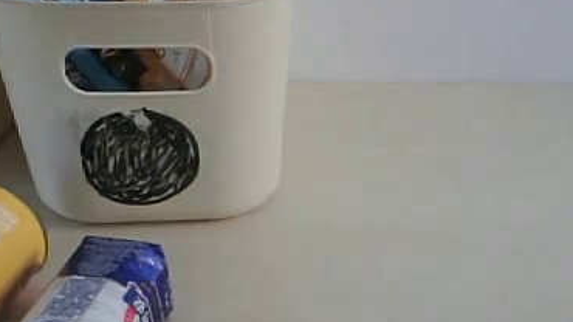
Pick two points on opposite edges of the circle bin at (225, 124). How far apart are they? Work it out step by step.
Actual span ≈ 15.8 cm
Opposite edges: (0, 65), (287, 65)
Span in the image = 287 - 0 = 287 px
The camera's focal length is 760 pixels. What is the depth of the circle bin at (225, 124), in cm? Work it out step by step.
Depth = focal length * actual span / span in the image = 760 * 15.8 / 287 = 41.8 cm
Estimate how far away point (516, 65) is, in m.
0.661
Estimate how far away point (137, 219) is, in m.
0.475
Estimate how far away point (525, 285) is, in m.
0.439
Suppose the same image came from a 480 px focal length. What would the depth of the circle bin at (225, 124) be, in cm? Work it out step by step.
Depth = focal length * actual span / span in the image = 480 * 15.8 / 287 = 26.4 cm
